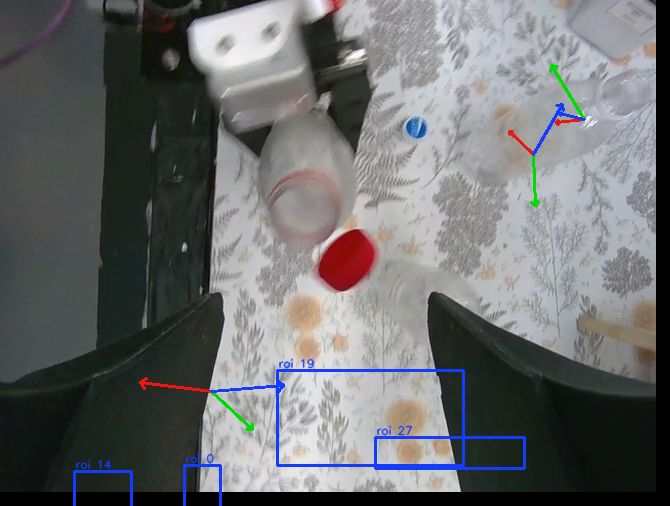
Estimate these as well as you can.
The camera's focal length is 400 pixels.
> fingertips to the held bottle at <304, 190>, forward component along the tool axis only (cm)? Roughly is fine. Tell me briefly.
The held bottle at <304, 190>: 5 centimeters.
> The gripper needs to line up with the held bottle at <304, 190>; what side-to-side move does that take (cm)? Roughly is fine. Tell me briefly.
About 1 centimeter left, I think.
